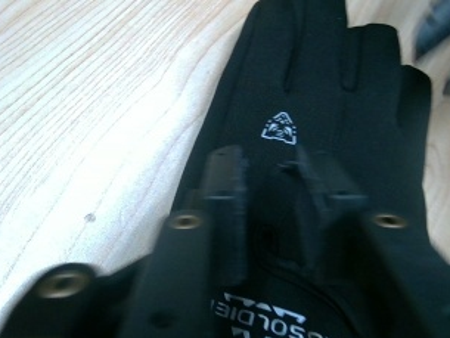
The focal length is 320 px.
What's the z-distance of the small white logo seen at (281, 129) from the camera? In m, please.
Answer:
0.134 metres
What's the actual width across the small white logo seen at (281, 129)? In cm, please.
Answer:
1.2 centimetres
